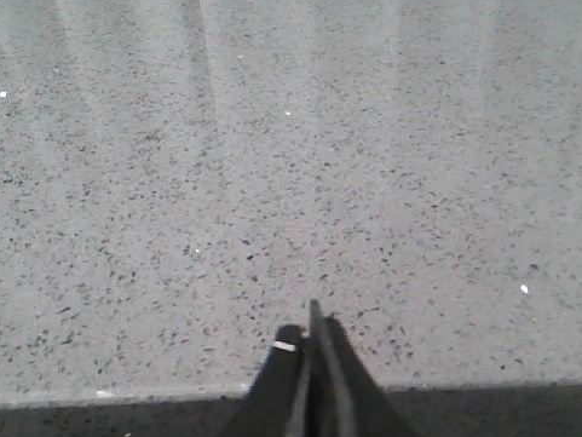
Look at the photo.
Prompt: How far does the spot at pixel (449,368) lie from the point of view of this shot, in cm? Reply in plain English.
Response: Seen from the camera, the spot at pixel (449,368) lies at a depth of 17.1cm.

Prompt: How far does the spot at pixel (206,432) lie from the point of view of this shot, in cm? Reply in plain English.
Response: Seen from the camera, the spot at pixel (206,432) lies at a depth of 17.3cm.

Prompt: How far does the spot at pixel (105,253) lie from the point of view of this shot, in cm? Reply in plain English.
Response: Seen from the camera, the spot at pixel (105,253) lies at a depth of 21.8cm.

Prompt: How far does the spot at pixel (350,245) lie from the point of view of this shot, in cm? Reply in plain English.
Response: Seen from the camera, the spot at pixel (350,245) lies at a depth of 21.5cm.

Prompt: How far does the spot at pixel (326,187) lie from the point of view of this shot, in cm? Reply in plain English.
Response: Seen from the camera, the spot at pixel (326,187) lies at a depth of 24.5cm.

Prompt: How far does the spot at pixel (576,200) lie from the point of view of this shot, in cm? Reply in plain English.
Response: Seen from the camera, the spot at pixel (576,200) lies at a depth of 23.1cm.

